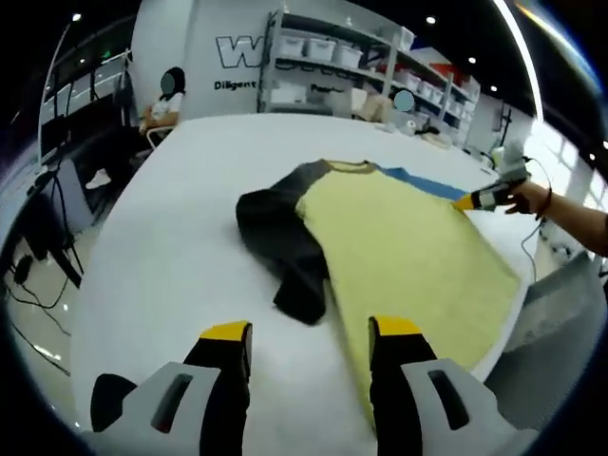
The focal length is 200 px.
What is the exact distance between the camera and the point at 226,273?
7.19 inches

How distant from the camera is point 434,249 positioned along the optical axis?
244 millimetres

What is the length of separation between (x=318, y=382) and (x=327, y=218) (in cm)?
19.3

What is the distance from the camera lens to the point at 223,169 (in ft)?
1.16

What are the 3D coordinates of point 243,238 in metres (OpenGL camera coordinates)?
(-0.069, -0.012, -0.209)

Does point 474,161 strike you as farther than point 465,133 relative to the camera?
No

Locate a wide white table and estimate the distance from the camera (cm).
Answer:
(171, 237), 20.4 cm

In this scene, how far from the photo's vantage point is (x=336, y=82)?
92.19 inches

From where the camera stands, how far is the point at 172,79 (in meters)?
1.10

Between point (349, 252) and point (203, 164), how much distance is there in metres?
0.34

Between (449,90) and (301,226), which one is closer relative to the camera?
(301,226)

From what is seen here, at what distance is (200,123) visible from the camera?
703 mm

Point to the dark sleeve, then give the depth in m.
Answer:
(285,247), 0.180 m

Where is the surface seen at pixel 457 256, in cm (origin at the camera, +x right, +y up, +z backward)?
(22.4, -4.2, -24.1)

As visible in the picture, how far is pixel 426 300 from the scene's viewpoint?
0.18 metres

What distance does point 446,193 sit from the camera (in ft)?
1.40

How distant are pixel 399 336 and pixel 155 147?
1962 mm

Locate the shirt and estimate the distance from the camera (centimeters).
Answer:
[399,247], 23.8 centimeters

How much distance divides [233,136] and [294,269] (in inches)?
20.84

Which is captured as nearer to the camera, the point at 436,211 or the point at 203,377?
the point at 203,377
